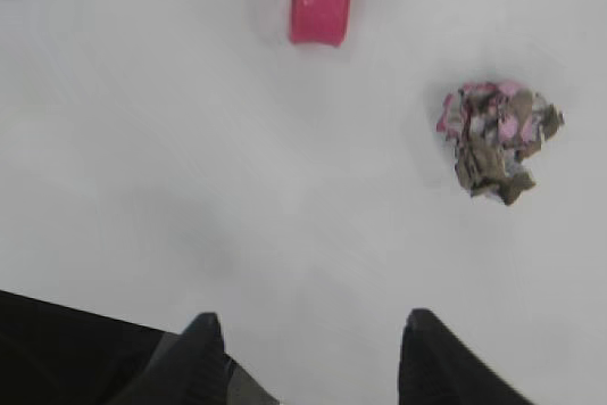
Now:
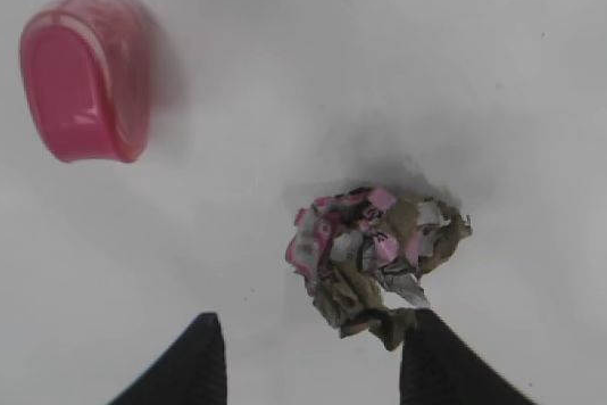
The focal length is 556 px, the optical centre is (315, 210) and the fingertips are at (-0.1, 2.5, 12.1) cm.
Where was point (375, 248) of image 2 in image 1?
[499, 129]
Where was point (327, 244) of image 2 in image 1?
[467, 121]
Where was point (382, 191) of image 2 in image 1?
[508, 82]
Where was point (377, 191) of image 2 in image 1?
[505, 82]
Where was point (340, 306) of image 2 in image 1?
[471, 173]
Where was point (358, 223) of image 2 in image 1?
[488, 108]
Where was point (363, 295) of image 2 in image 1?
[488, 164]
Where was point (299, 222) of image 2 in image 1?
[448, 103]
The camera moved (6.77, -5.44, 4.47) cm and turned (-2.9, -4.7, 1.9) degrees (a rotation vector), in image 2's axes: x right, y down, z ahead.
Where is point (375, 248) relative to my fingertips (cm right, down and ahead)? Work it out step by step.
Same point in image 1: (499, 129)
Lens distortion: small
Without the rotation = (499, 129) rotated by (2.9, 4.7, -1.9) degrees = (550, 90)
Shift in x = 550 - 375 = 175 px
Pixels from centre = 550 - 315 = 235 px
Depth = (focal length · move right - pixels from centre · move ahead) / shift = (556 · 6.77 - 235 · 4.47) / 175 = (3764.12 - 1050.45) / 175 = 2713.67 / 175 = 15.5 cm
Right of the camera = (x - centre x) · depth / focal length = (375 - 315) · 15.5 / 556 = 1.7 cm
Down from the camera = (y - centre y) · depth / focal length = (248 - 210) · 15.5 / 556 = 1.1 cm
From the fingertips = (right, down, depth) - fingertips = (1.7, 1.1, 15.5) - (-0.1, 2.5, 12.1) = (1.8, -1.4, 3.4) cm
Between the fingers? no
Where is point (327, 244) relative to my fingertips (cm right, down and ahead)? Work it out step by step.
Same point in image 1: (467, 121)
Lens distortion: small
Without the rotation = (467, 121) rotated by (2.9, 4.7, -1.9) degrees = (515, 83)
Shift in x = 515 - 327 = 188 px
Pixels from centre = 515 - 315 = 200 px
Depth = (focal length · move right - pixels from centre · move ahead) / shift = (556 · 6.77 - 200 · 4.47) / 188 = (3764.12 - 894) / 188 = 2870.12 / 188 = 15.3 cm
Right of the camera = (x - centre x) · depth / focal length = (327 - 315) · 15.3 / 556 = 0.3 cm
Down from the camera = (y - centre y) · depth / focal length = (244 - 210) · 15.3 / 556 = 0.9 cm
From the fingertips = (right, down, depth) - fingertips = (0.3, 0.9, 15.3) - (-0.1, 2.5, 12.1) = (0.4, -1.6, 3.2) cm
Between the fingers? no
